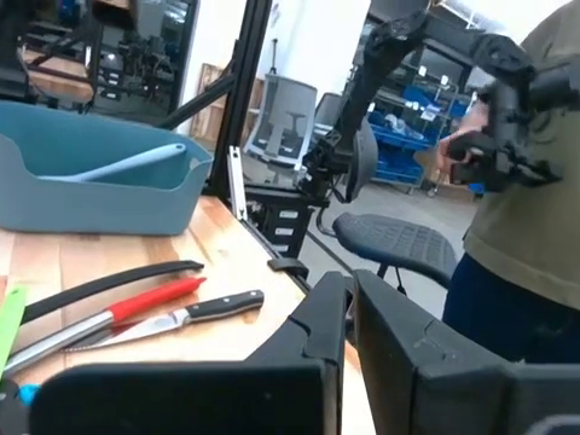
the depth at the spot at pixel 255,284, in mm? Answer in JSON.
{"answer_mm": 508}
What is the direct line distance between the spot at pixel 402,317 and the spot at pixel 255,284, in mm? Answer in JSON.
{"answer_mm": 444}
Quick check: how far is the spot at pixel 262,116 from the spot at pixel 372,381, in mm? Answer in JSON.
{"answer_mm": 3339}
